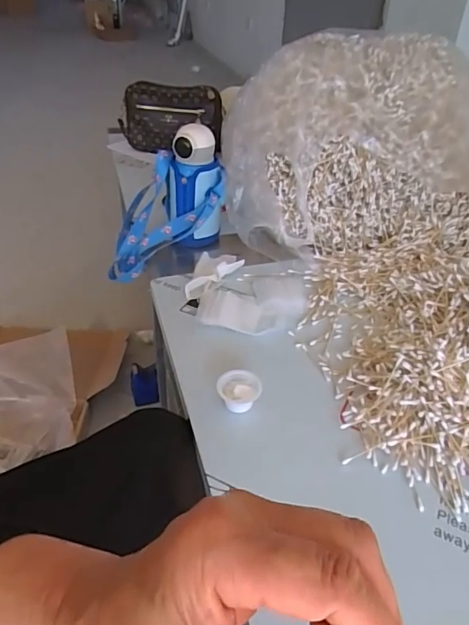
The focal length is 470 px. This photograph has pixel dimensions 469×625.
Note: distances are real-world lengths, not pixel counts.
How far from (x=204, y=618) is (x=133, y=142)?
1.26 meters

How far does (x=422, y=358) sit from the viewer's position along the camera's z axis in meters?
0.59

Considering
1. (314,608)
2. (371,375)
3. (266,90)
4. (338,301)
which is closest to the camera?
(314,608)

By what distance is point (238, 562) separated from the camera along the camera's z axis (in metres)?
0.15

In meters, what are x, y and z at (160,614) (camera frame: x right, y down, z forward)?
(-0.023, 0.095, 0.155)

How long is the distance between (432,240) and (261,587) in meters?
0.80

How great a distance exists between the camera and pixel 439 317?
28.06 inches

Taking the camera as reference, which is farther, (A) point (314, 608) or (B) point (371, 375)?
(B) point (371, 375)

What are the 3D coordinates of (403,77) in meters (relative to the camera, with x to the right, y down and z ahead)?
(0.290, -0.406, 0.794)

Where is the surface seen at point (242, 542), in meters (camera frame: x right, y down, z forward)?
(0.003, 0.073, 0.155)

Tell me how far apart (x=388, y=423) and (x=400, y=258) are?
37.1 cm

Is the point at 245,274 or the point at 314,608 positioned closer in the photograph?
the point at 314,608

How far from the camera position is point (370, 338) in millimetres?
676

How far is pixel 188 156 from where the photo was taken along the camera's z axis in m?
0.79

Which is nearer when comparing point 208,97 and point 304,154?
point 304,154

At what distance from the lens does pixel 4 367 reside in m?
1.09

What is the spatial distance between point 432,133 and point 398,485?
618 millimetres

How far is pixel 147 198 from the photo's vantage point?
890 mm

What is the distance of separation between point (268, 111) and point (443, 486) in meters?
0.66

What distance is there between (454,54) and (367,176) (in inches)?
10.26

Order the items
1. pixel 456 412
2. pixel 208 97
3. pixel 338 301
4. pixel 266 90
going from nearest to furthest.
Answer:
pixel 456 412 → pixel 338 301 → pixel 266 90 → pixel 208 97

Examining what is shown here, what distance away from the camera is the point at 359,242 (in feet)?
2.83

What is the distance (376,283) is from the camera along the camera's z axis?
0.77m
